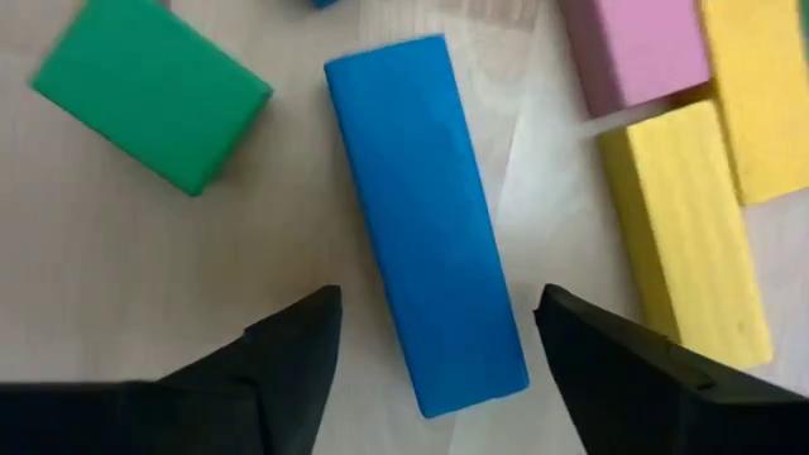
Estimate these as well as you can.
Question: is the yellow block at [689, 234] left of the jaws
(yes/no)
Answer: no

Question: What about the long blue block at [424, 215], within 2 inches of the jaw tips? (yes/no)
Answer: yes

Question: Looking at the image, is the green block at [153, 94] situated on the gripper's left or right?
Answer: Left, no doubt.

